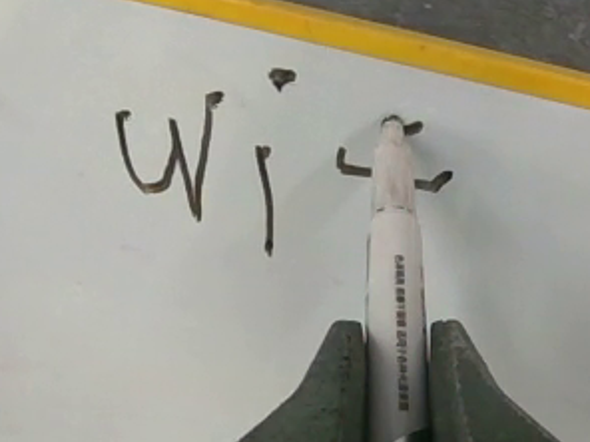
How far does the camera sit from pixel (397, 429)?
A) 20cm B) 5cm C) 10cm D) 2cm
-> C
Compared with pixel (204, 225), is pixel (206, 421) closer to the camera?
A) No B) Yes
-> A
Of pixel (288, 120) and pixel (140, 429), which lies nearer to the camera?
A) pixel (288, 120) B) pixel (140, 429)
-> A
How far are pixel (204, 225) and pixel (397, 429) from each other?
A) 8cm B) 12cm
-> B
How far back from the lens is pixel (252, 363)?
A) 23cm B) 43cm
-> A
